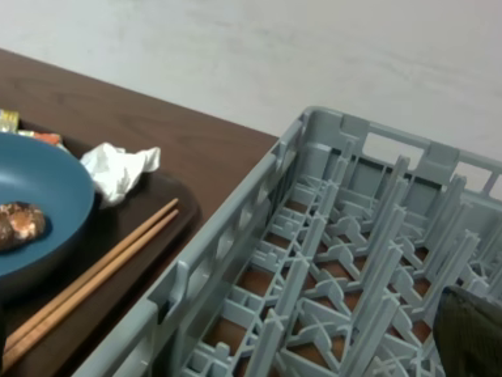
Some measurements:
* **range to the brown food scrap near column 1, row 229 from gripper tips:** 10.8 in
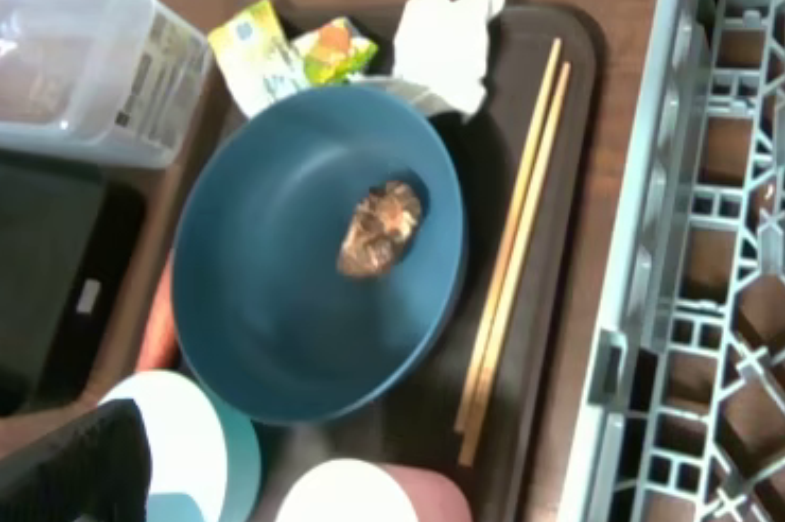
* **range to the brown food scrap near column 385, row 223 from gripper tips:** 12.9 in
